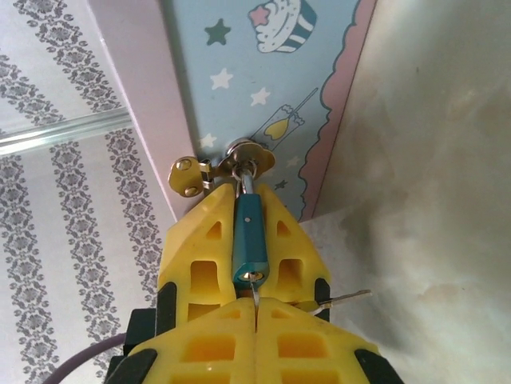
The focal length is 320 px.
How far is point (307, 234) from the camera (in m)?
0.208
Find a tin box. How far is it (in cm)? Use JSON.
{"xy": [263, 80], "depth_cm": 9.3}
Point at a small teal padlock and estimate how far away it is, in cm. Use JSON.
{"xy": [251, 236], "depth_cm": 9.5}
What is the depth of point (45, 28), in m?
0.520
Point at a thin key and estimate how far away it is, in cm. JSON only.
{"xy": [254, 287], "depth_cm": 9.9}
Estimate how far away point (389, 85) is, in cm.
9.3
